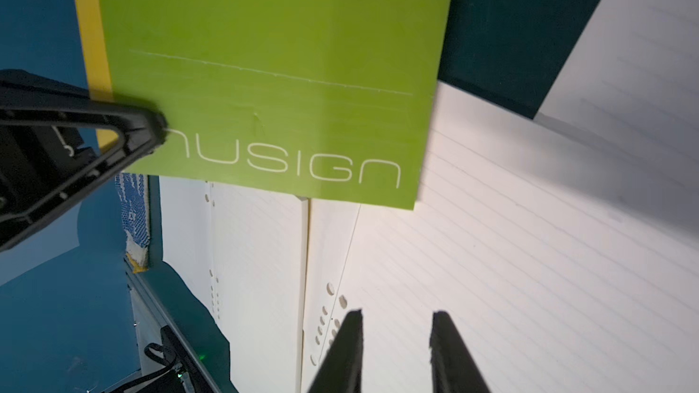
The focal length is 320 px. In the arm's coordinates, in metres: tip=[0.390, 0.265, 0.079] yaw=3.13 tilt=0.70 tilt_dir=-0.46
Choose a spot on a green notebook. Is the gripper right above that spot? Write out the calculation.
Green notebook: at (262, 3)
Going straight down, the gripper lands at: (477, 256)
Gap right in the image ≈ -0.075 m
Gap up in the image ≈ 0.102 m
Image right, in the arm's axes = (cos(yaw), sin(yaw)) = (cos(3.13), sin(3.13)) = (-1.000, 0.012)
Image up, in the arm's axes = (-sin(yaw), cos(yaw)) = (-0.012, -1.000)
Move = gap right × image right + gap up × image up = -0.075 × (-1.000, 0.012) + 0.102 × (-0.012, -1.000) = (0.074, -0.103) m
New position = tip + move = (0.390, 0.265) + (0.074, -0.103) = (0.464, 0.162) m
Distance to move = √(0.074² + (-0.103)²) = 0.127 m
Lined up (within 0.02 m)? 0.127 ≥ 0.02, so no
